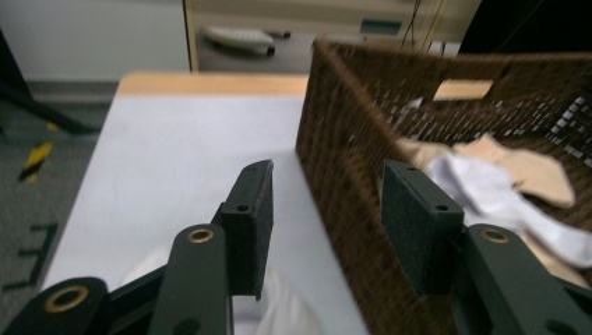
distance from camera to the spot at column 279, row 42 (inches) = 83.6
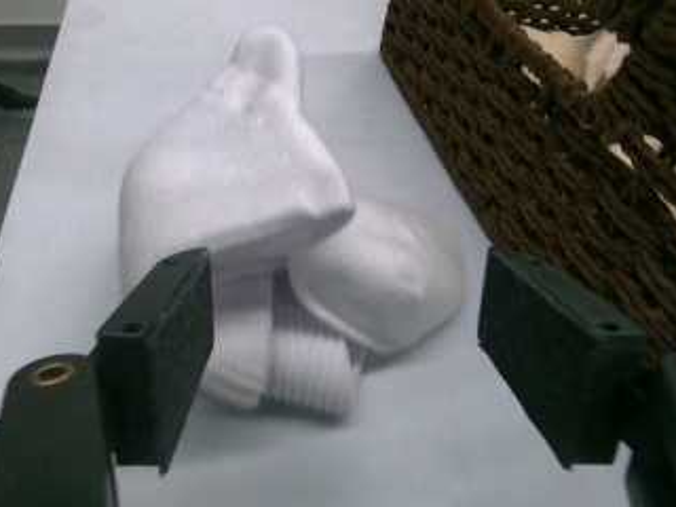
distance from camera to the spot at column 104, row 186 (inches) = 8.0
